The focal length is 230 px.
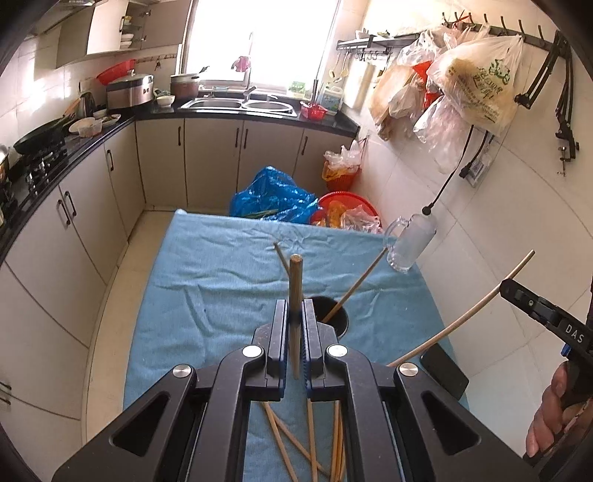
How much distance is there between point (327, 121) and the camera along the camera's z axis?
4.360ft

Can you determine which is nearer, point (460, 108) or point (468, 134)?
point (460, 108)

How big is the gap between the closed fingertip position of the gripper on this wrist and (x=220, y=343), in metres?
0.293

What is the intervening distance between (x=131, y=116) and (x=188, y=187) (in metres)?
0.667

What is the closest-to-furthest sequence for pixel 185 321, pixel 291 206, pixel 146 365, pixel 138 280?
1. pixel 146 365
2. pixel 185 321
3. pixel 291 206
4. pixel 138 280

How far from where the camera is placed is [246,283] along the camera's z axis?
458 mm

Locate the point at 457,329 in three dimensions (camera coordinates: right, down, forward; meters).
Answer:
(0.518, 0.263, 0.555)

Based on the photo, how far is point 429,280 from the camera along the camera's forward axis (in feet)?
2.349

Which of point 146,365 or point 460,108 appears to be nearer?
point 146,365

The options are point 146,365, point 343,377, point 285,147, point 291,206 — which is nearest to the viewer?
point 343,377

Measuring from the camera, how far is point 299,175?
149.6cm

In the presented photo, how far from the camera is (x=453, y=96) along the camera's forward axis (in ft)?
1.294

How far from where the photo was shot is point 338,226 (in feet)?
3.249

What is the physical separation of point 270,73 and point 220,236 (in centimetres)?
163.2

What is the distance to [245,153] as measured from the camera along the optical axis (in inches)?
52.39

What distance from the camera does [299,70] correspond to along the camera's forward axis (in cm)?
143.5

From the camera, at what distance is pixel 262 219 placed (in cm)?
80.4

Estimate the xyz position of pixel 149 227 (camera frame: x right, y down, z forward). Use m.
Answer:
(-1.055, -0.144, 1.410)

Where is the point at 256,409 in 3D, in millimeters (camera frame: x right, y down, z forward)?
(-61, 256, 291)

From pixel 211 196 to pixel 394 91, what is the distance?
1332 millimetres

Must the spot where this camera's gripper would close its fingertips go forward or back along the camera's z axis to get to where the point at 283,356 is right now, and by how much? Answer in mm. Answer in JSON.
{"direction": "back", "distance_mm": 53}

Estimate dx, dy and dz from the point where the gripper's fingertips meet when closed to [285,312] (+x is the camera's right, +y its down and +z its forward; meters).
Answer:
(-0.005, -0.002, -0.021)

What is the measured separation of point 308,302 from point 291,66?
1.956 m

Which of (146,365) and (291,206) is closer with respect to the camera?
(146,365)

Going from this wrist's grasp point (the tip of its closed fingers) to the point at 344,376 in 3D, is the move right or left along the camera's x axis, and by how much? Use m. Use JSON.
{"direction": "right", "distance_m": 0.017}

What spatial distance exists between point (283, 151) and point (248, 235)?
984mm

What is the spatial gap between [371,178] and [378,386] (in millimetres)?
1224
